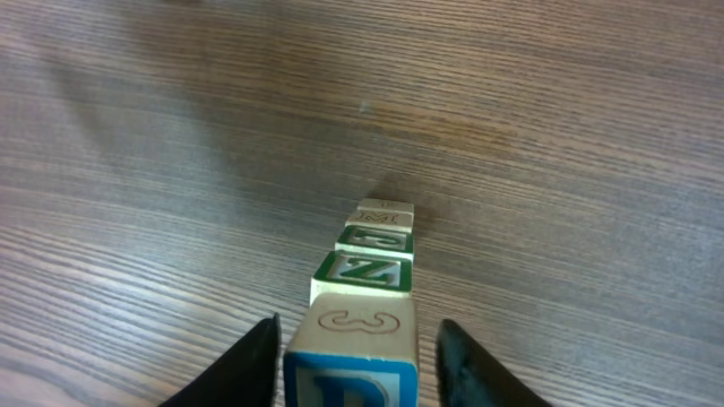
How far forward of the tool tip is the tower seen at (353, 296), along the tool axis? 1.3 cm
